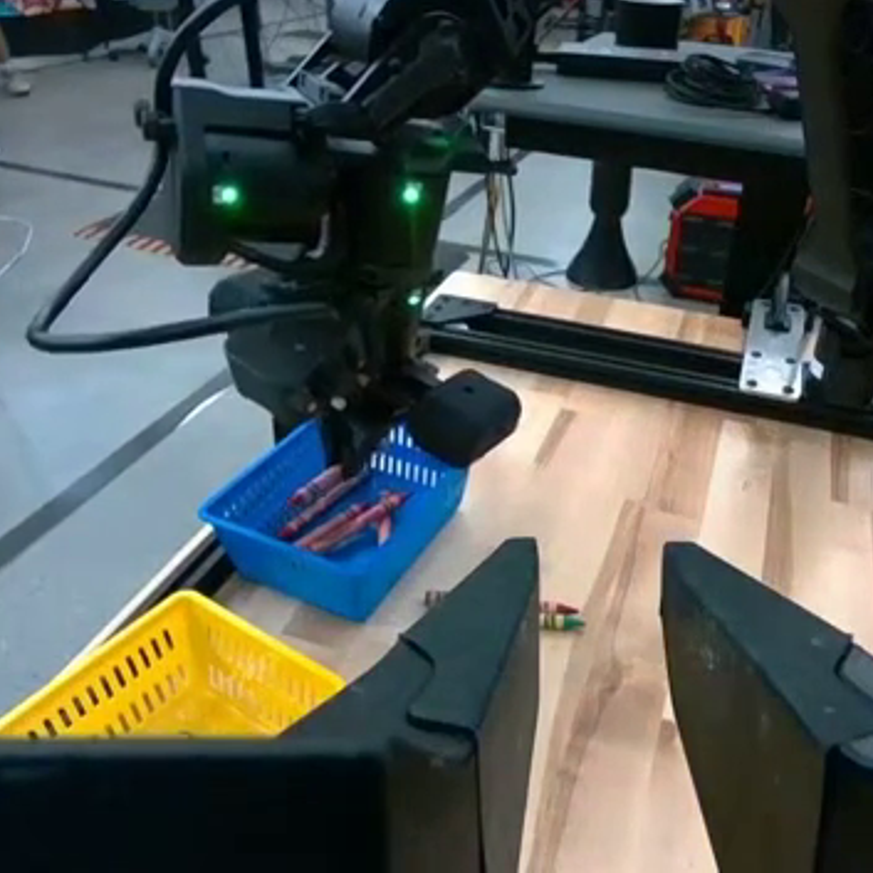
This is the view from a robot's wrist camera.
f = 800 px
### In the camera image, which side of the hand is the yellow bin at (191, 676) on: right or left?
Left

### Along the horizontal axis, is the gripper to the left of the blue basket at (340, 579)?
No

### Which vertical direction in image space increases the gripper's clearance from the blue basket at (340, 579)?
Up

